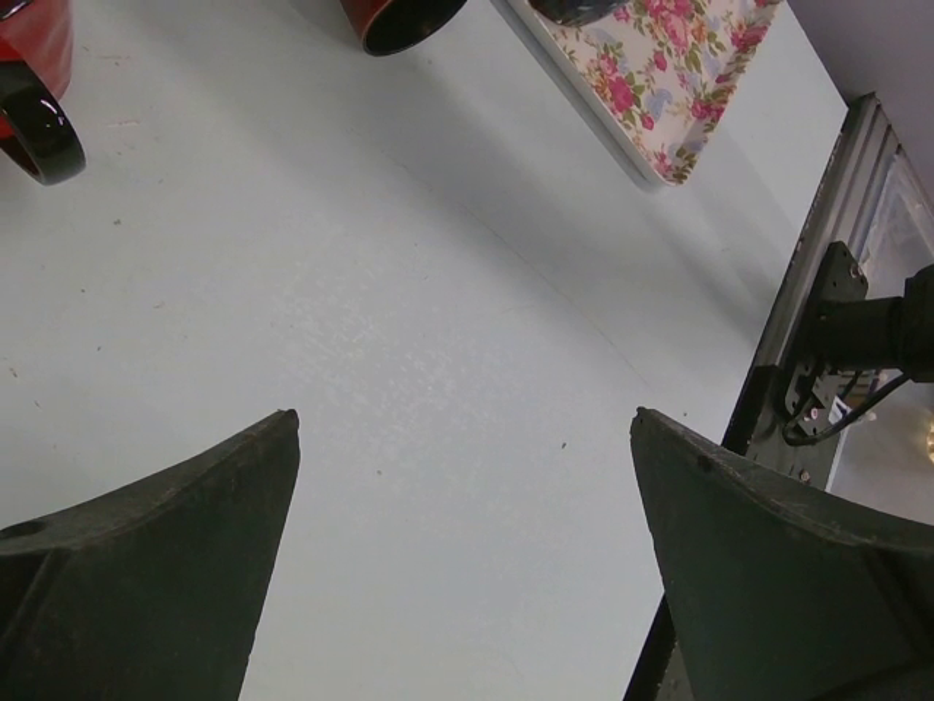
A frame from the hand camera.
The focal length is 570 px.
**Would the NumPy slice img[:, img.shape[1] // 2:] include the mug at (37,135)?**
no

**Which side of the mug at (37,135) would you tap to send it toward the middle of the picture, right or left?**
left

